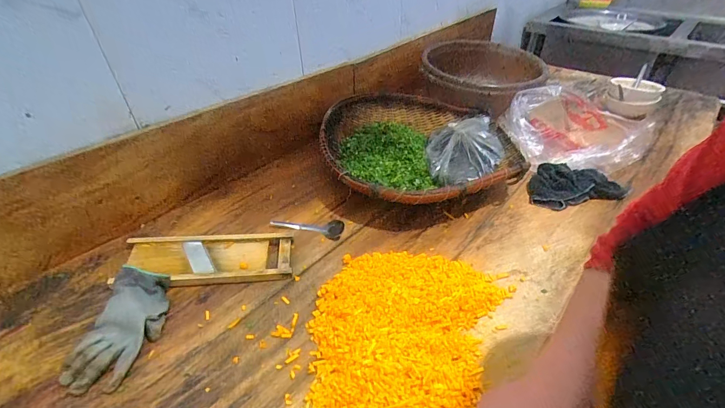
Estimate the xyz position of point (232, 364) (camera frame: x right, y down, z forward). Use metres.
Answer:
(-0.193, 0.238, 0.517)

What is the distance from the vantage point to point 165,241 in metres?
0.66

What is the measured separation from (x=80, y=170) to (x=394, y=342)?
0.58 m

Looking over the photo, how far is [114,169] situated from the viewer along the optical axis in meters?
0.62

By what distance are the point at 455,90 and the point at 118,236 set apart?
0.92m

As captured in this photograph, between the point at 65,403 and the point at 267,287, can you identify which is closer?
the point at 65,403

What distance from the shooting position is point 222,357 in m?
0.53

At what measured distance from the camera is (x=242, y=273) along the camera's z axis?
0.62 m

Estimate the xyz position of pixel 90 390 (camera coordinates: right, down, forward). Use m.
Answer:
(-0.362, 0.248, 0.464)

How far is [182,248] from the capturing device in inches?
25.91

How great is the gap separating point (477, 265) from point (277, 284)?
371mm

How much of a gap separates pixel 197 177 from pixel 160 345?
0.36 metres

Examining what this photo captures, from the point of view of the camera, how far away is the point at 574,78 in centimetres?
146.0

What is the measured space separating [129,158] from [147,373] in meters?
0.37

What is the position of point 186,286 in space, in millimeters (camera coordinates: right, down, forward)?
(-308, 145, 611)

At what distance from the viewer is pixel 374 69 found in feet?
3.61

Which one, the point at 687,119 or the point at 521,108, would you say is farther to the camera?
the point at 687,119

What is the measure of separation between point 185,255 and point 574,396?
2.047 feet

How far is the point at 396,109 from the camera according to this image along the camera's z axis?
1093 mm

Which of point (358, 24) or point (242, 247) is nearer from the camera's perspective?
point (242, 247)

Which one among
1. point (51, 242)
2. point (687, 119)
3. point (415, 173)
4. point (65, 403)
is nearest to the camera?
point (65, 403)

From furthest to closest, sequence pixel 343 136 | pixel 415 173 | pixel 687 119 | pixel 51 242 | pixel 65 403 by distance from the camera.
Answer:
1. pixel 687 119
2. pixel 343 136
3. pixel 415 173
4. pixel 51 242
5. pixel 65 403

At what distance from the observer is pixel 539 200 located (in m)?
0.81
